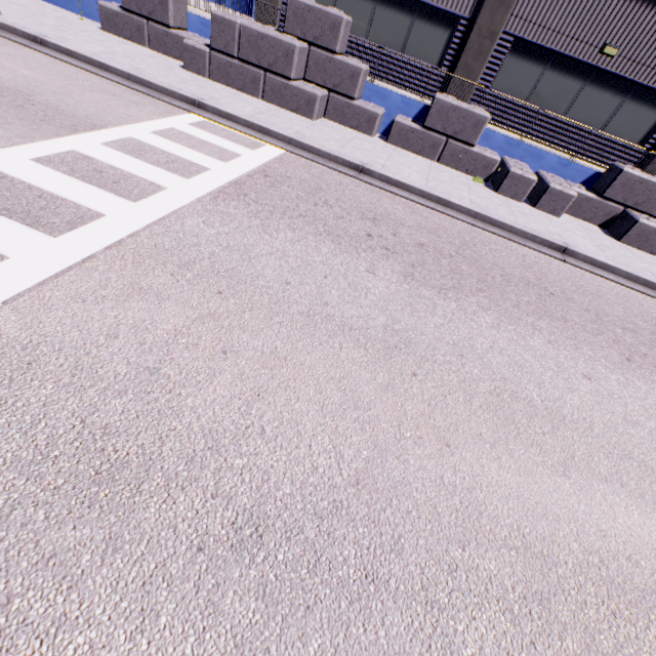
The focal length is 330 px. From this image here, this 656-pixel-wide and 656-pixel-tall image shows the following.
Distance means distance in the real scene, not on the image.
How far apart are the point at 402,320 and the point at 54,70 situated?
11.2m

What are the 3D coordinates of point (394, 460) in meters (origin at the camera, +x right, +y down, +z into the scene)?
(0.65, 1.30, 3.22)

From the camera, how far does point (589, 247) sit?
9.52 m

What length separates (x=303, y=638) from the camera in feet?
7.01

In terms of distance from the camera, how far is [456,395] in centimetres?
411

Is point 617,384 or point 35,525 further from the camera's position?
point 617,384

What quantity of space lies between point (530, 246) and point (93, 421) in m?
9.99

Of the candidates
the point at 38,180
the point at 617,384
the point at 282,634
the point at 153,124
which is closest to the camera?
the point at 282,634

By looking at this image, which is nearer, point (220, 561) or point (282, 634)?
point (282, 634)

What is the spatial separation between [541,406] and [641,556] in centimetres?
169

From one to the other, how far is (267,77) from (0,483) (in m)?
12.8

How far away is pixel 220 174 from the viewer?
6805mm

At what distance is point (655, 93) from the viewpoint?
1130 cm

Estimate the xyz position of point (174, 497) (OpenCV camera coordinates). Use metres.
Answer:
(-1.17, 1.29, 2.50)

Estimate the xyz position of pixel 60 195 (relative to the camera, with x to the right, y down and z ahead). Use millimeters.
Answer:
(-3911, -1944, 4805)

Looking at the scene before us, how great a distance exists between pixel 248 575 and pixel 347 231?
225 inches

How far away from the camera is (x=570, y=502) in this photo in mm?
3439

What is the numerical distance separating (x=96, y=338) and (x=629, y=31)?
17.1m

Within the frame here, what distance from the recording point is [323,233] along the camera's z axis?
621cm

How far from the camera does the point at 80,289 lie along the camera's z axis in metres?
3.67

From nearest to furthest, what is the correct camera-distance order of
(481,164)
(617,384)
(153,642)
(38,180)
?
(153,642)
(38,180)
(617,384)
(481,164)

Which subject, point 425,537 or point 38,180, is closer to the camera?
point 425,537

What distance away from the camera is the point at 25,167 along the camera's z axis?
506 centimetres
